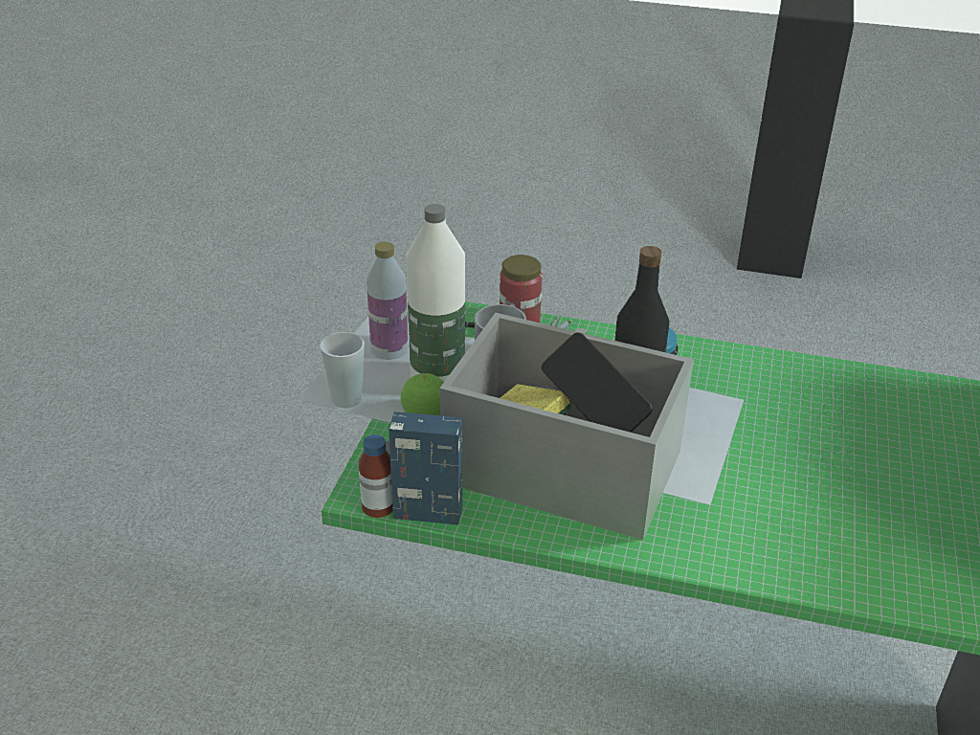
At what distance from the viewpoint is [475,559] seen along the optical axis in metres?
2.614

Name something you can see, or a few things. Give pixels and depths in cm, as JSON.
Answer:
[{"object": "cup", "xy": [344, 367], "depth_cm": 169.2}, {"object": "phone", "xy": [595, 385], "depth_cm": 153.8}]

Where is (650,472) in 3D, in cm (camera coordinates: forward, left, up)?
(145.4, -20.7, -13.6)

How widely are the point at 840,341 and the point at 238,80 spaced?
2886 millimetres

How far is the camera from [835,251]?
377.3 cm

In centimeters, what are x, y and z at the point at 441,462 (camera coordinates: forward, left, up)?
(148.0, 6.4, -12.6)

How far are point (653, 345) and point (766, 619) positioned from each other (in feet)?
3.661

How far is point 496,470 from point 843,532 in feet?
1.590

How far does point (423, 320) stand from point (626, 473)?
0.414 m

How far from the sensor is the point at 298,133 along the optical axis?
14.655ft

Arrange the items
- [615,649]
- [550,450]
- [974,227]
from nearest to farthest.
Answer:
[550,450], [615,649], [974,227]

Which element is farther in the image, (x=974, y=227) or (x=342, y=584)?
(x=974, y=227)

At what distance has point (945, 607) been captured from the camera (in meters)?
1.436

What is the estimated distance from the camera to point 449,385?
151.9 cm

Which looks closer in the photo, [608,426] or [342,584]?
[608,426]

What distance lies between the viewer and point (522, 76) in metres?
4.973

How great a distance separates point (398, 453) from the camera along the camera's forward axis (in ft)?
4.855

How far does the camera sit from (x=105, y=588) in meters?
2.529
